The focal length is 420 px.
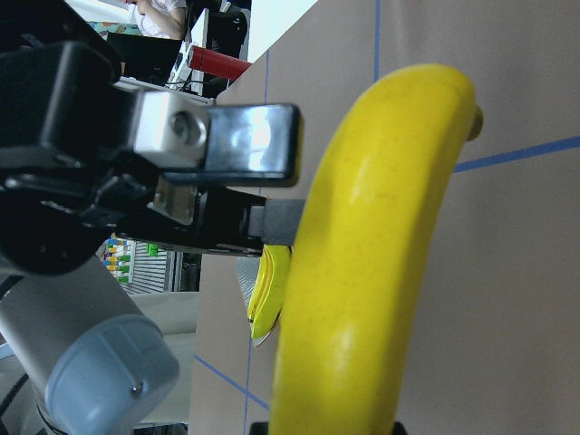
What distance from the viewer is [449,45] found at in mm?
518

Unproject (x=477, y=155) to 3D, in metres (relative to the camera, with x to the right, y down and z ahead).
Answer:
(0.209, -0.068, 0.469)

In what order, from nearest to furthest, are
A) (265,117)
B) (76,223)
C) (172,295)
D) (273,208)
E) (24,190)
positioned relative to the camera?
(265,117)
(24,190)
(76,223)
(273,208)
(172,295)

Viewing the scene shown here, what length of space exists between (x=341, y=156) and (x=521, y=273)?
367mm

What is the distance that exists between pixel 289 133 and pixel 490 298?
41.0 centimetres

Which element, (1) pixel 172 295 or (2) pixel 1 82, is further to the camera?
(1) pixel 172 295

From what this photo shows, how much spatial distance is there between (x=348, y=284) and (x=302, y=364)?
0.03 metres

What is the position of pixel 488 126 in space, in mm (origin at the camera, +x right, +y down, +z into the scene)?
(217, -99, 460)

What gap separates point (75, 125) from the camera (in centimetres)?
10.2

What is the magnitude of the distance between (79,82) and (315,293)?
80 mm

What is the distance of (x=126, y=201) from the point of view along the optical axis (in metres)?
0.13

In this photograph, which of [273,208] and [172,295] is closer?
[273,208]

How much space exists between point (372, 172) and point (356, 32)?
0.66 m

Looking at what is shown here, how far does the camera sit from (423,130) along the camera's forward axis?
0.12 meters

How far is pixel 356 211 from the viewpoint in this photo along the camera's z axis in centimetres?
11.2

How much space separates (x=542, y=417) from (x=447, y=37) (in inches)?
17.05

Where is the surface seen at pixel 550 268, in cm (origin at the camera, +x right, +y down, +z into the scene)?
(24.1, 4.9, 38.6)

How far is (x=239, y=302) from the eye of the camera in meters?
1.00

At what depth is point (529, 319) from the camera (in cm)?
39.8

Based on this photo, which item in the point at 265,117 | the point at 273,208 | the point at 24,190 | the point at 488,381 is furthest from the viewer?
the point at 488,381

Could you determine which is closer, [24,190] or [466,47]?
[24,190]

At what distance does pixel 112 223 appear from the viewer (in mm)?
158

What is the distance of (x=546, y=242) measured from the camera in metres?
0.39
